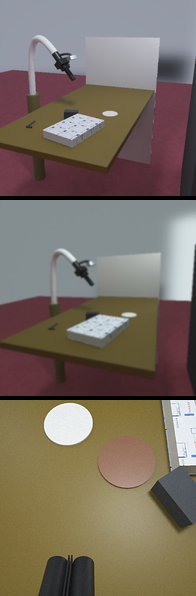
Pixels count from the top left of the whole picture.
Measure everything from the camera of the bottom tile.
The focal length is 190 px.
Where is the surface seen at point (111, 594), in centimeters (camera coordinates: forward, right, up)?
(27.2, 1.9, -13.4)

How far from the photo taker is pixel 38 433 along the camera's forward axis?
1.131ft

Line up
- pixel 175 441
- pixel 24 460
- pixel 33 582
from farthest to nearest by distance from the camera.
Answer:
pixel 24 460 > pixel 175 441 > pixel 33 582

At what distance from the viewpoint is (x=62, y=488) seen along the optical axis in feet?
1.04

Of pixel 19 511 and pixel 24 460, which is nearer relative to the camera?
pixel 19 511

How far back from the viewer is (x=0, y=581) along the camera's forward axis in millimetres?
279

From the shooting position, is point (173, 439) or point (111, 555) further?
point (173, 439)

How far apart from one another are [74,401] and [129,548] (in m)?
0.28

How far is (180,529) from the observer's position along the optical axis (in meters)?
0.29

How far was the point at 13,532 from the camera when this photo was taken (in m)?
0.30

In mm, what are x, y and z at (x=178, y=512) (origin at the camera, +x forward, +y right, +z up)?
(271, 111, -19)

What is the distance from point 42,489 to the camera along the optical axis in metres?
0.32

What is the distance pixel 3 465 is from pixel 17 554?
0.15 m

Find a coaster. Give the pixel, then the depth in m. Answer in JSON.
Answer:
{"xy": [126, 462], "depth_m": 0.322}

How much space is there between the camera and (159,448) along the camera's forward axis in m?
0.33

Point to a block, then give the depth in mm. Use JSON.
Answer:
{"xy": [182, 497], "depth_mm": 265}

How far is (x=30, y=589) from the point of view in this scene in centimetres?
27.6

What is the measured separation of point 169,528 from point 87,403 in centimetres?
26.3

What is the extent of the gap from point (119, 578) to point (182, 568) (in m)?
0.09
